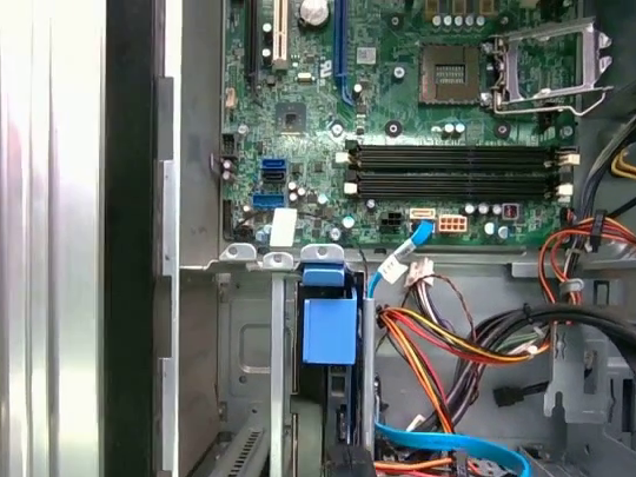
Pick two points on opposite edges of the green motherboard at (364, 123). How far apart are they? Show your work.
Physical size ≈ 24.2 cm
Edges: (223, 123), (574, 123)
Apparent size = 574 − 223 = 351 px
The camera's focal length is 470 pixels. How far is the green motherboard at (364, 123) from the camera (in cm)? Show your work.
Distance = focal length × physical size ÷ apparent size = 470 × 24.2 ÷ 351 = 32.4 cm
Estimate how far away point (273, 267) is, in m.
0.185
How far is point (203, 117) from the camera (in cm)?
29.1
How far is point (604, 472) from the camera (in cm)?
27.8
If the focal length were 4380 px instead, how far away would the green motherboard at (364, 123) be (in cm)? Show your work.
Distance = focal length × physical size ÷ apparent size = 4380 × 24.2 ÷ 351 = 302.0 cm
